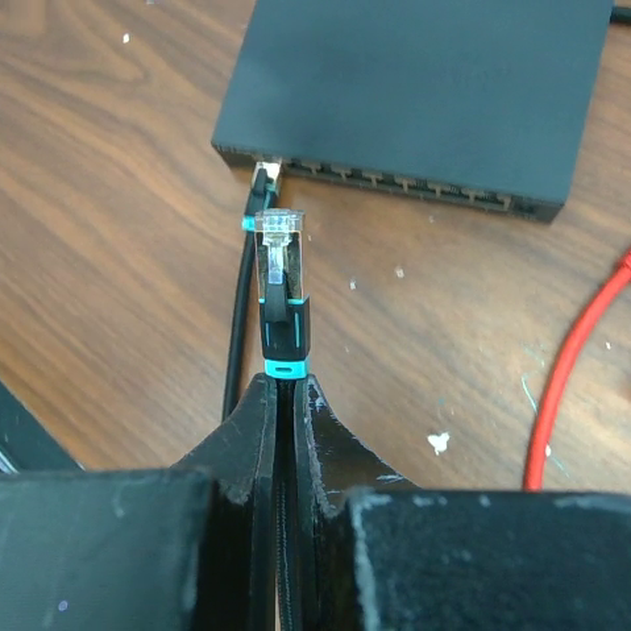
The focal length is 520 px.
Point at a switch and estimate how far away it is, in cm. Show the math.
Position in the image: (426, 91)
Endpoints: (242, 47), (588, 112)
Size in the image = sqrt((588 - 242)**2 + (112 - 47)**2) = 352 px
True size ~ 15.7 cm
Depth = focal length * true size / size in the image = 520 * 15.7 / 352 = 23.2 cm
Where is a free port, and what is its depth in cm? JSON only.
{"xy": [412, 183], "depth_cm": 22.4}
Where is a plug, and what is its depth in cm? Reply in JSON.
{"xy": [281, 269], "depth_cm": 12.4}
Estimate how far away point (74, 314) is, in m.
0.28
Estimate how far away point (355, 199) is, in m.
0.25
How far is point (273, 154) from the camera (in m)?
0.24
